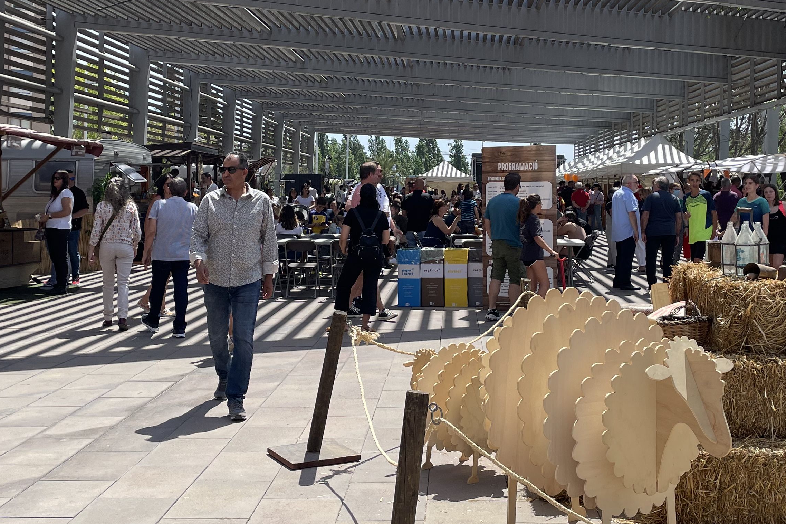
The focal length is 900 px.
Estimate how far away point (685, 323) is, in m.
4.594
